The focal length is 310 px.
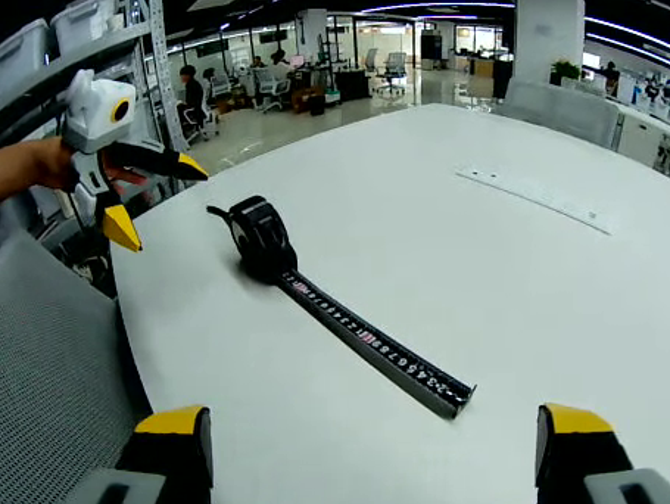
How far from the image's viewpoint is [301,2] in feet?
15.351

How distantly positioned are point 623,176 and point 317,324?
0.791 m

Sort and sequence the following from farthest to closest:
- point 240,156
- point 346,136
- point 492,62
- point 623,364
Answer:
point 492,62, point 240,156, point 346,136, point 623,364

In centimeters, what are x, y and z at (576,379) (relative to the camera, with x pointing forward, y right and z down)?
(19.4, 20.7, 11.2)

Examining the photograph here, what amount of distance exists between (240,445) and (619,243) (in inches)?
21.18

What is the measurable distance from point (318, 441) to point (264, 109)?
17.317 ft

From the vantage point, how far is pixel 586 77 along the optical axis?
9.681ft

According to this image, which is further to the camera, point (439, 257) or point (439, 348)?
point (439, 257)

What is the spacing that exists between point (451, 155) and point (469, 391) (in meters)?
0.534

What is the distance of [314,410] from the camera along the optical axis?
0.224 m

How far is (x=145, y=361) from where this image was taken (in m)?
0.278

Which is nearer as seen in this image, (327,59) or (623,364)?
(623,364)

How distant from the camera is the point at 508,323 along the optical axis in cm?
25.9

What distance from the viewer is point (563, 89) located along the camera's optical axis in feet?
2.473

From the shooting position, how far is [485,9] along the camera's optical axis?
13.359 ft

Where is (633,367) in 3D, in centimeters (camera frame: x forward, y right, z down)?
(17.9, 28.4, 11.1)

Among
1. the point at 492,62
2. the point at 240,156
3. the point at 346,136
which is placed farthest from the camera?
the point at 492,62

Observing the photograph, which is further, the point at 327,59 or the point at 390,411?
the point at 327,59

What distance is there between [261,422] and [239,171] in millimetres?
571

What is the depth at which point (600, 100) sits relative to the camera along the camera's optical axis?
25.67 inches

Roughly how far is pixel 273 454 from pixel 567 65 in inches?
149.78

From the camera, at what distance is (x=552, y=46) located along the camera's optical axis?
123.61 inches

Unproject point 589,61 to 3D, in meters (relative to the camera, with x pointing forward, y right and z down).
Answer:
(3.467, 4.519, -3.692)
